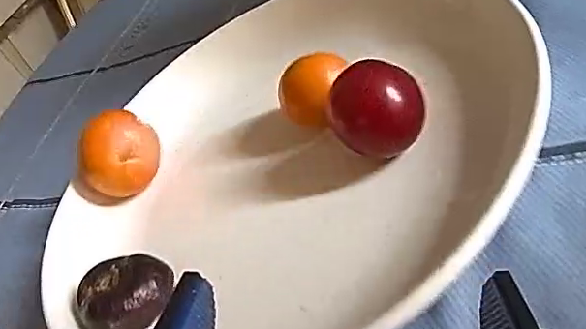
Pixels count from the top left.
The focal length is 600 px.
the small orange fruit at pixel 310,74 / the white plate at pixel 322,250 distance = 85 millimetres
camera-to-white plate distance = 237 millimetres
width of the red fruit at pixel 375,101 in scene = 40 millimetres
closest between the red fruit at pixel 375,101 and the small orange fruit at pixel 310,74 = the red fruit
